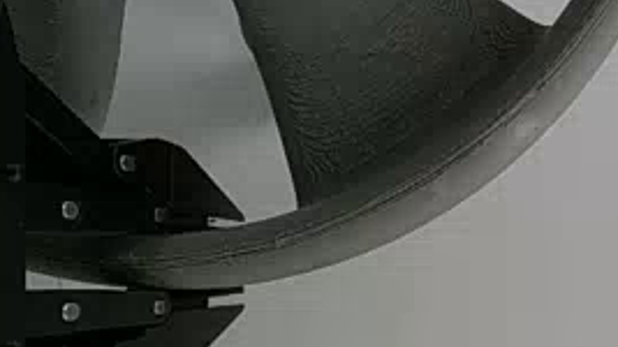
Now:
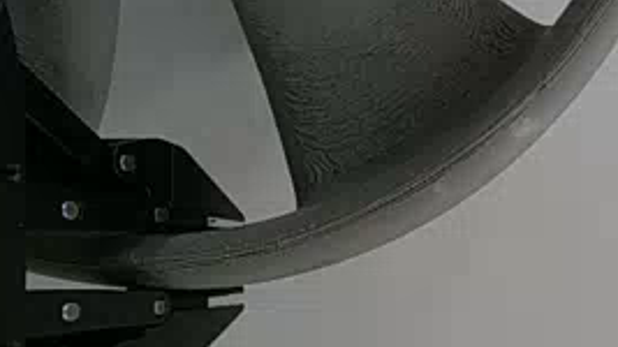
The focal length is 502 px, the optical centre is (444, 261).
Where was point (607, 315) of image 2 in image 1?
[558, 322]
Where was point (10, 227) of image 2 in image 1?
on the gripper
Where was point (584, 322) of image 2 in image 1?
[540, 327]
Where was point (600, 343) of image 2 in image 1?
[552, 343]
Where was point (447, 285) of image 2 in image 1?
[437, 298]
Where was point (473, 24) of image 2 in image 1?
moved
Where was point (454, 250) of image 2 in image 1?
[442, 271]
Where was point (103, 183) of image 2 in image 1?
on the gripper
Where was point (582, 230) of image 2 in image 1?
[539, 256]
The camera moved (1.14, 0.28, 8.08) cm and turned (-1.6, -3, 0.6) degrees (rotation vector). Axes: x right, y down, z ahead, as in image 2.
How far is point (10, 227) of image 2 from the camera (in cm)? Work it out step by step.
In image 1: it moves with the camera, so can't triangulate
Estimated depth ≈ 7.4 cm
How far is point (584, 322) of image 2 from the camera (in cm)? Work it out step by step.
In image 1: (540, 327)
Lens distortion: small
Corrected for the turn = (540, 327) rotated by (1.6, 3, -0.6) degrees = (568, 312)
Parallax in x = 568 - 584 = -16 px
Pixels from centre = 568 - 444 = 124 px
Depth = (focal length × move right - pixels from centre × move ahead) / parallax = (502 × 1.14 - 124 × 8.08) / (-16) = (572.28 - 1001.92) / (-16) = -429.64 / (-16) = 26.9 cm
